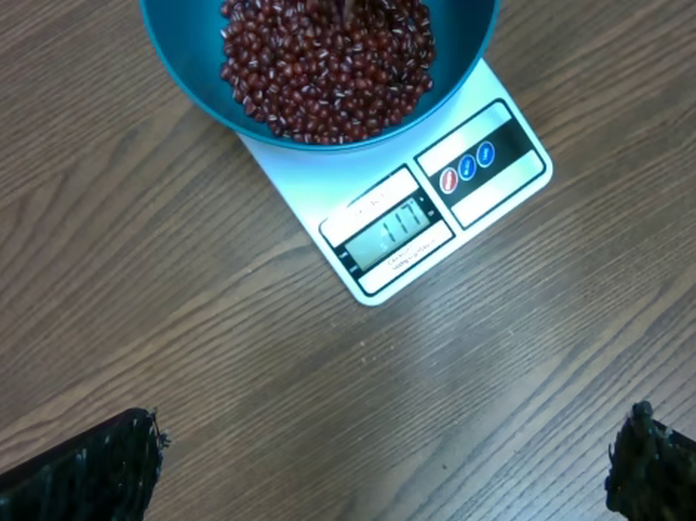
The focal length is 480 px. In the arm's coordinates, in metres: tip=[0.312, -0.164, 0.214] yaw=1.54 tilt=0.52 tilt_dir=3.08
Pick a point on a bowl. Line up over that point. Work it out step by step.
Bowl: at (474, 46)
Going straight down, the gripper lands at: (386, 340)
Error right in the picture ≈ 0.041 m
Error up in the picture ≈ 0.152 m
Picture right, in the arm's axes = (cos(yaw), sin(yaw)) = (cos(1.54), sin(1.54)) = (0.031, 1.000)
Picture up, in the arm's axes = (-sin(yaw), cos(yaw)) = (-1.000, 0.031)
Move = error right * picture right + error up * picture up = 0.041 * (0.031, 1.000) + 0.152 * (-1.000, 0.031) = (-0.151, 0.046) m
Target = tip + move = (0.312, -0.164) + (-0.151, 0.046) = (0.161, -0.118) m
Length of the move = sqrt((-0.151)^2 + 0.046^2) = 0.158 m
Already lined up (within 0.02 m)? 0.158 >= 0.02, so no
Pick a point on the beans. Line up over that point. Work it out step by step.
Beans: at (326, 67)
Going straight down, the gripper lands at: (386, 340)
Error right in the picture ≈ -0.036 m
Error up in the picture ≈ 0.155 m
Picture right, in the arm's axes = (cos(yaw), sin(yaw)) = (cos(1.54), sin(1.54)) = (0.031, 1.000)
Picture up, in the arm's axes = (-sin(yaw), cos(yaw)) = (-1.000, 0.031)
Move = error right * picture right + error up * picture up = -0.036 * (0.031, 1.000) + 0.155 * (-1.000, 0.031) = (-0.156, -0.031) m
Target = tip + move = (0.312, -0.164) + (-0.156, -0.031) = (0.156, -0.195) m
Length of the move = sqrt((-0.156)^2 + (-0.031)^2) = 0.159 m
Already lined up (within 0.02 m)? 0.159 >= 0.02, so no
